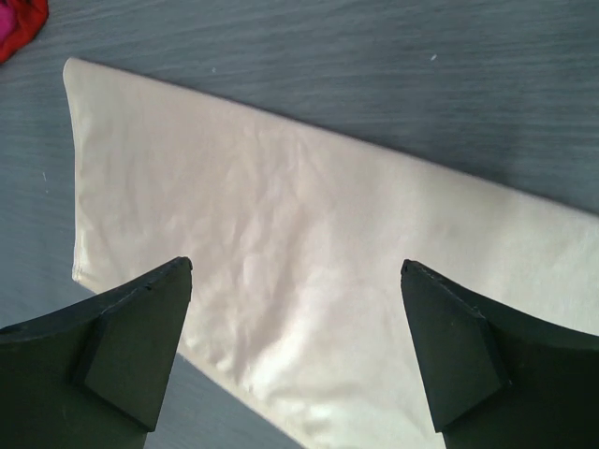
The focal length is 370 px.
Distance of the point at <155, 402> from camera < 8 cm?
No.
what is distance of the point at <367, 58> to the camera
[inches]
8.1 in from the camera.
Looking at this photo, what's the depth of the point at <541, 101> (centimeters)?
Approximately 16.9 cm.
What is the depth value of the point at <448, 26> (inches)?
Roughly 7.2 in from the viewpoint.
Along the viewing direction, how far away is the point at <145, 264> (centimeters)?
It's about 35.7 cm away.
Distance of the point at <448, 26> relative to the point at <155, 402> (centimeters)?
That's roughly 20.8 cm.
